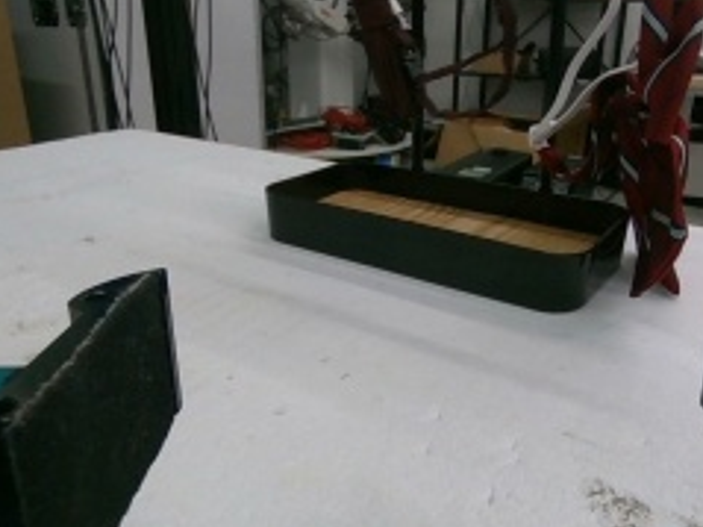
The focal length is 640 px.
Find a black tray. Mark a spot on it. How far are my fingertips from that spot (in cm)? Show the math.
Where the fingertips would meet: at (424, 313), depth ≈ 11.2 cm
Black tray: at (530, 278), depth ≈ 29.8 cm
Ahead = object depth − fingertip depth = 29.8 − 11.2 = 18.6 cm
Right of the fingertips ≈ 6.5 cm
Down from the fingertips ≈ -0.5 cm
Straight-line distance = √(ahead² + right² + down²) = √(18.6² + 6.5² + (-0.5)²) = 19.7 cm
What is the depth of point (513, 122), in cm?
276.6
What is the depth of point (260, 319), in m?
0.29
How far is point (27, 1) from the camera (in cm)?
209.6
